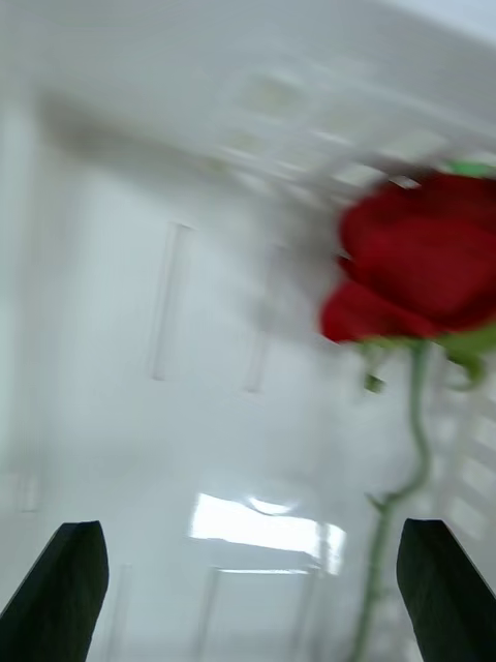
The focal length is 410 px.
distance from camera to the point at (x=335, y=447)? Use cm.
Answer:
22.8 centimeters
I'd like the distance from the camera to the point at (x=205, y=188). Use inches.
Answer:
7.4 inches
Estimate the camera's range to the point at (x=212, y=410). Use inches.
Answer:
8.2 inches
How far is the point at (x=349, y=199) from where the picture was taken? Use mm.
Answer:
201 millimeters
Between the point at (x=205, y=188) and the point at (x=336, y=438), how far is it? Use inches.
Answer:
5.9 inches
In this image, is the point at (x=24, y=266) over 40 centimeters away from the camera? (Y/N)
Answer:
N
